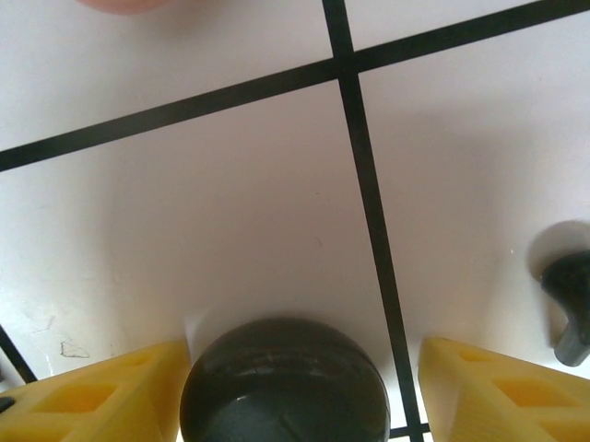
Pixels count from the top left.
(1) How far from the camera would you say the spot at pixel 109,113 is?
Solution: 7.3cm.
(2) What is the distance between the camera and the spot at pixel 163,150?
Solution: 7.5cm from the camera.
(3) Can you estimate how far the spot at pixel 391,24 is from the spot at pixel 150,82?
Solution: approx 4.7cm
